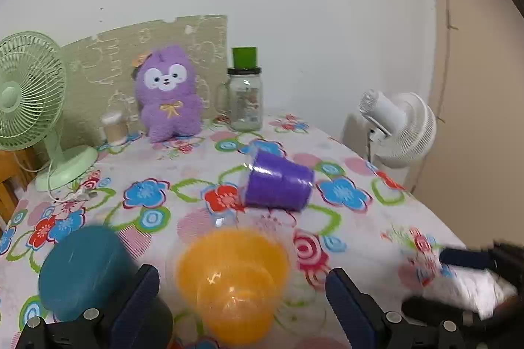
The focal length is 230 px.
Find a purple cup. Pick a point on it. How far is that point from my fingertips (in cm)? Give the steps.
Where the fingertips would meet: pixel (239, 263), depth ≈ 13.1 cm
Purple cup: pixel (278, 182), depth ≈ 24.1 cm
Ahead = object depth - fingertip depth = 24.1 - 13.1 = 11.0 cm
Right of the fingertips ≈ 4.1 cm
Down from the fingertips ≈ -5.8 cm
Total distance = √(ahead² + right² + down²) = √(11.0² + 4.1² + (-5.8)²) = 13.1 cm
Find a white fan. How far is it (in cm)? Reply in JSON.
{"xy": [403, 119], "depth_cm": 54.6}
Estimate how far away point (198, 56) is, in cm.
45.9
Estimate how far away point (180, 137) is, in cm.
46.9
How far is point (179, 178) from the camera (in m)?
0.337
